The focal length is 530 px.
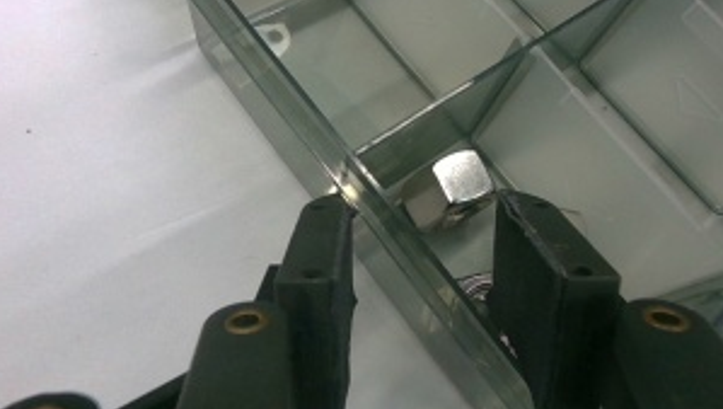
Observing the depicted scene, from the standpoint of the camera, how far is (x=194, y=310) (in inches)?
4.77

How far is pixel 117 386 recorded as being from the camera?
113 millimetres

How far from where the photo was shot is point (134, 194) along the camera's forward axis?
129mm

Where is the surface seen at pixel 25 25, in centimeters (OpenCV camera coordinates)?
(-8.9, -4.7, 14.1)

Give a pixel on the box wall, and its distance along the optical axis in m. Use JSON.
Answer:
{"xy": [272, 64], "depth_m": 0.099}

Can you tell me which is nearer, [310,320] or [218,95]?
[310,320]

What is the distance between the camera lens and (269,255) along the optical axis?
12.8cm

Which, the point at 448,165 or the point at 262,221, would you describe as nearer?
the point at 448,165

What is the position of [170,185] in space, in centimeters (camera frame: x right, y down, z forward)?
(-4.7, -0.5, 13.1)

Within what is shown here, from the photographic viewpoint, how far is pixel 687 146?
146mm

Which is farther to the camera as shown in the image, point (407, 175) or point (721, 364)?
point (407, 175)

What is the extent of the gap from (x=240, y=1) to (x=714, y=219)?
0.499 ft

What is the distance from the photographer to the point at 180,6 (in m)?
0.151

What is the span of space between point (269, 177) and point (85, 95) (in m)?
0.052

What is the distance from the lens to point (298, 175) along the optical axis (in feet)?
0.442

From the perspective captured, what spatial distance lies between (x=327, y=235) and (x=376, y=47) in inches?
3.56

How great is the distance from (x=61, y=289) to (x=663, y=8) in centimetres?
16.0

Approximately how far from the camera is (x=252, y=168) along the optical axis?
0.136 meters

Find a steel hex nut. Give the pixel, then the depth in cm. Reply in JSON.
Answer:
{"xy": [453, 185], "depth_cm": 10.7}
